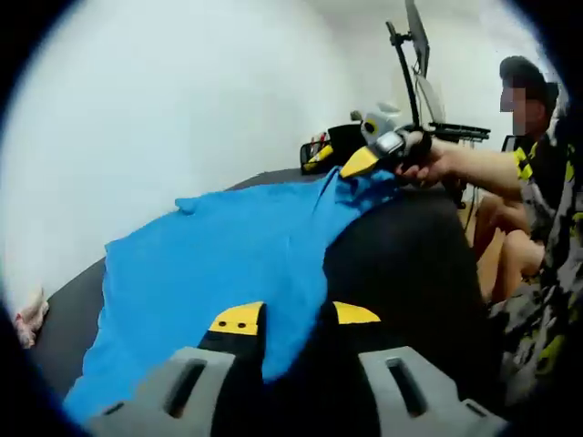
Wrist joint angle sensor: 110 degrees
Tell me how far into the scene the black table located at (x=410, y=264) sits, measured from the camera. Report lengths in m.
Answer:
0.151m.
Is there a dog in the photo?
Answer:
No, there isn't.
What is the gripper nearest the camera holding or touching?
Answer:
Blue cloth
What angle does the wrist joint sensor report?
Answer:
The wrist joint sensor reports 110 degrees.
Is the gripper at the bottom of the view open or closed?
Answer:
The gripper is open, with a gap between its two yellow-tipped fingers.
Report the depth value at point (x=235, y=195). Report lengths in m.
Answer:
0.473m.
